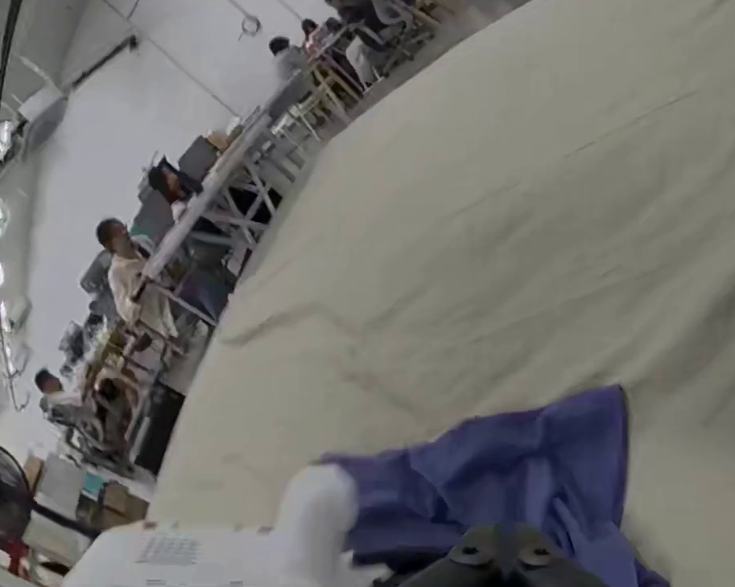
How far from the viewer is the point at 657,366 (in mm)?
263

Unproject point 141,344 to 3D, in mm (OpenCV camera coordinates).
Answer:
(-2586, 513, 4865)

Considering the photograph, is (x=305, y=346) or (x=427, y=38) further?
(x=427, y=38)

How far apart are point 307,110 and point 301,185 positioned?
13.414 feet

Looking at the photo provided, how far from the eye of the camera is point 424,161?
80.2cm

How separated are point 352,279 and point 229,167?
95.3 cm

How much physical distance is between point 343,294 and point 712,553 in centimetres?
61.3

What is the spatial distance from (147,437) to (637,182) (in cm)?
210.5

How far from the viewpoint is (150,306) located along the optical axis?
267.8 centimetres

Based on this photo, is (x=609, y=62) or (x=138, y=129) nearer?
(x=609, y=62)

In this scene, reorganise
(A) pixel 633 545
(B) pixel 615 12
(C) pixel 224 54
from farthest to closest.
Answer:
1. (C) pixel 224 54
2. (B) pixel 615 12
3. (A) pixel 633 545

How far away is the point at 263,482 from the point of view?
613mm

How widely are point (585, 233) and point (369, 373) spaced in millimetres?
294

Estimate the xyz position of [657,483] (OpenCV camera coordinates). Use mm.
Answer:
(171, 117, 221)

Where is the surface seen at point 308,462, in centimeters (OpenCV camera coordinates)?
(-8.0, 20.5, 54.6)

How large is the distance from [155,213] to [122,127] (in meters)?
9.10

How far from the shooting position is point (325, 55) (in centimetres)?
470.1

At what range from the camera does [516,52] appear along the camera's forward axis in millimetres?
840

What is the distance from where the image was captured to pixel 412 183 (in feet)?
2.58

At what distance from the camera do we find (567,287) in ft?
1.22

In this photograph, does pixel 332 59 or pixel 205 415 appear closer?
pixel 205 415

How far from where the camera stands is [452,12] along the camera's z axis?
4878 mm

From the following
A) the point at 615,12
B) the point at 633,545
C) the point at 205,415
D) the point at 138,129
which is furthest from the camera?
the point at 138,129
